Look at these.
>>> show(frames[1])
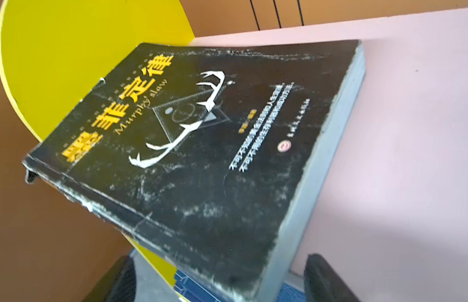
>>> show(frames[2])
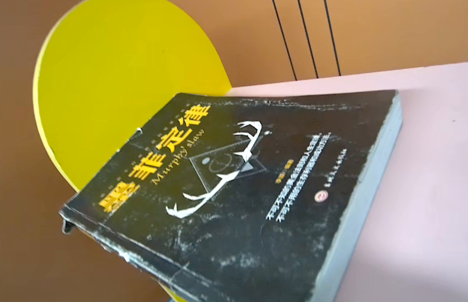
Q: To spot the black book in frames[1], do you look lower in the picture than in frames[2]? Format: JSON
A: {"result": "no"}
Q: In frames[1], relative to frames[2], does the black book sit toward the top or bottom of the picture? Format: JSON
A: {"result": "top"}
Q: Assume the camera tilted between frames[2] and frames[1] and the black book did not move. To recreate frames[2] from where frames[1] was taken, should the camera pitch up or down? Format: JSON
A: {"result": "up"}
